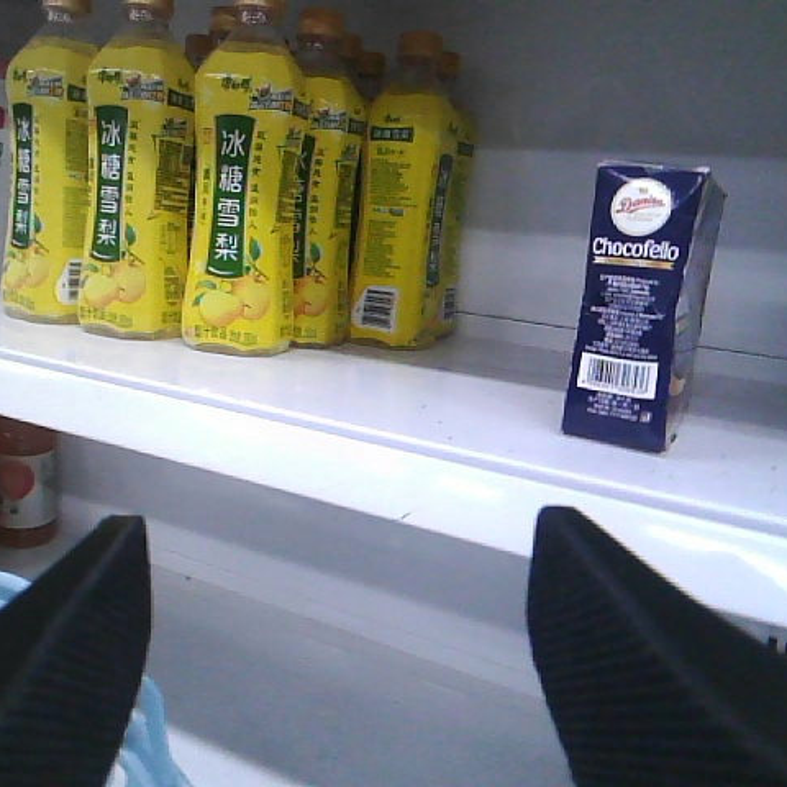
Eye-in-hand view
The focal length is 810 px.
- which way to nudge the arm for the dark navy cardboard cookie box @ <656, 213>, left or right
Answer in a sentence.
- Relative to the gripper, the dark navy cardboard cookie box @ <656, 213> is on the right.
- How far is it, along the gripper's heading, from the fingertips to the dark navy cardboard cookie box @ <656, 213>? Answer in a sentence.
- Projected onto the approach axis, the distance from the fingertips to the dark navy cardboard cookie box @ <656, 213> comes to 8.6 inches.
